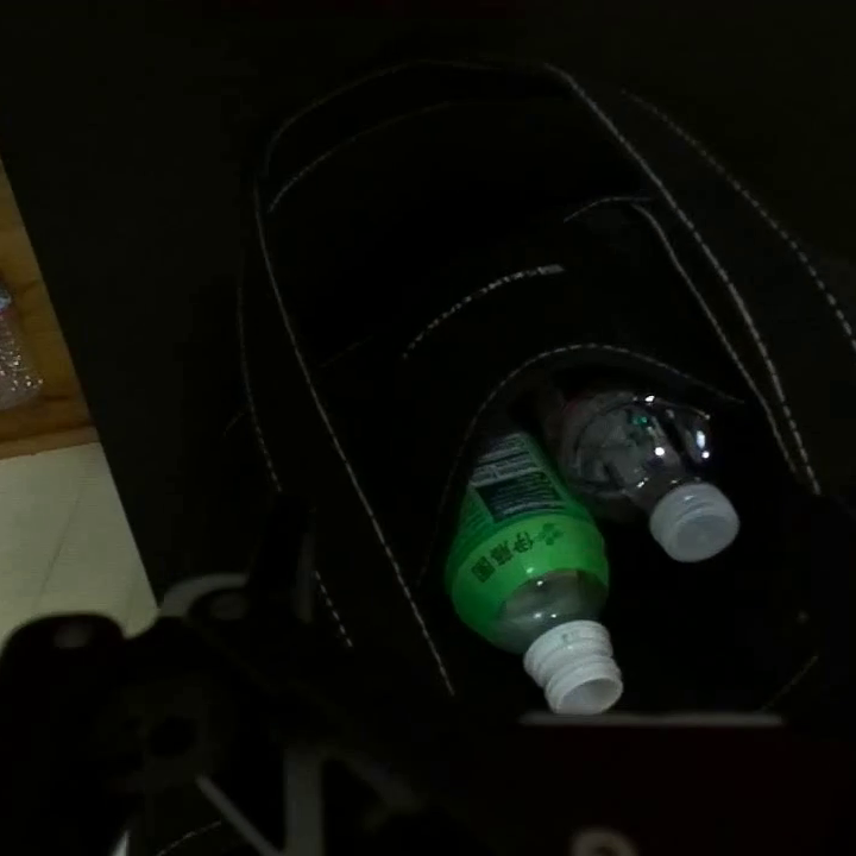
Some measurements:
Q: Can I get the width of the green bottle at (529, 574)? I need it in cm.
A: 5.9 cm
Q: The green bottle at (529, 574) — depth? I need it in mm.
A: 307 mm
